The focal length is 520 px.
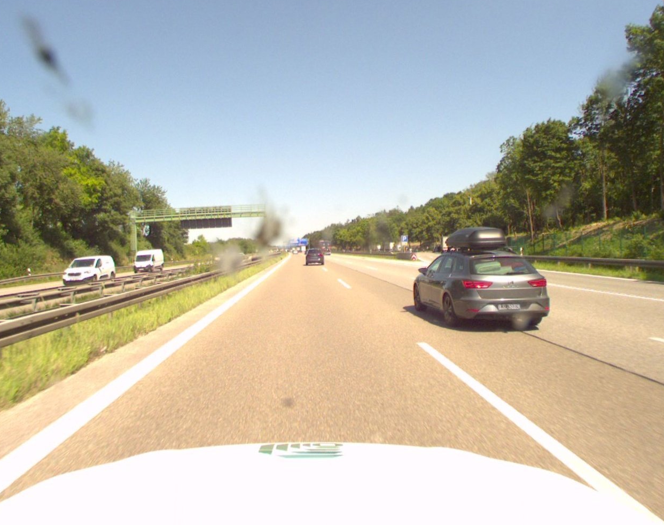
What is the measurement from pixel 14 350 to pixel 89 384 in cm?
150

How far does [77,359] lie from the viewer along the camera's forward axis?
674cm

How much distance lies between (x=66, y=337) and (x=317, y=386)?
4.05 meters

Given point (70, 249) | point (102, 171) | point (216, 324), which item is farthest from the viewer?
point (102, 171)

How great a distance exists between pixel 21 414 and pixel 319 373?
3.36m

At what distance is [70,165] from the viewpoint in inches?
2411

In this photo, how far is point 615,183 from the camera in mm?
73752

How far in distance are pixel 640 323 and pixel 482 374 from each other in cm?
590

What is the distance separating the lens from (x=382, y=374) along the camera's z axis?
6623 millimetres

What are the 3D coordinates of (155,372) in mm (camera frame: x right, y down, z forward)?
(-2365, 1432, 6724)

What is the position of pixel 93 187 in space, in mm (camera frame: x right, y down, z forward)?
(-30451, -9271, 63160)

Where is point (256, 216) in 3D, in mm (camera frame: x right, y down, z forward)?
(-12063, -6898, 78657)

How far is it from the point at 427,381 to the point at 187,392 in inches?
110

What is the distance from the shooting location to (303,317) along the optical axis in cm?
1222

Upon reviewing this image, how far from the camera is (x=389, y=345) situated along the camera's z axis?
8553 millimetres

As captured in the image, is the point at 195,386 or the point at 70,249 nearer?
the point at 195,386

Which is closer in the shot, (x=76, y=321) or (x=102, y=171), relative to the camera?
(x=76, y=321)

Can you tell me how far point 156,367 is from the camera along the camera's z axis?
7117 mm

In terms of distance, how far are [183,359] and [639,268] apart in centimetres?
2292

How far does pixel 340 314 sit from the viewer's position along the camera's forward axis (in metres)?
12.9

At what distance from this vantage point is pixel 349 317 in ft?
40.1

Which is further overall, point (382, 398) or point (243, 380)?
point (243, 380)

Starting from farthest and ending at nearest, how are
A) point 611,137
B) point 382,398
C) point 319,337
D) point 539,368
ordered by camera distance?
point 611,137 → point 319,337 → point 539,368 → point 382,398
